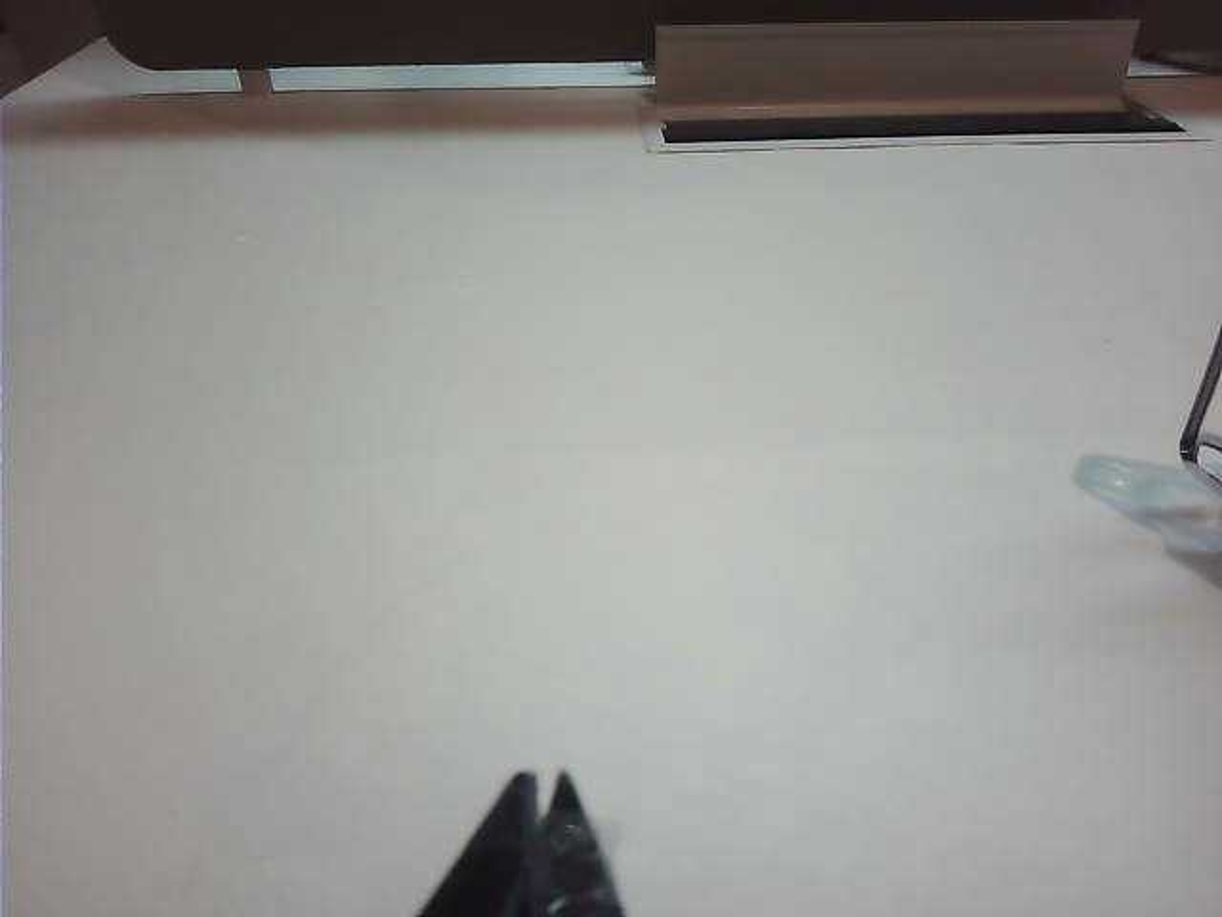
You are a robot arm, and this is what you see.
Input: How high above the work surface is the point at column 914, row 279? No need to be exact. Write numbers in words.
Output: Zero millimetres
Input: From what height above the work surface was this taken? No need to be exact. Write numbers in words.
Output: Two hundred seven millimetres
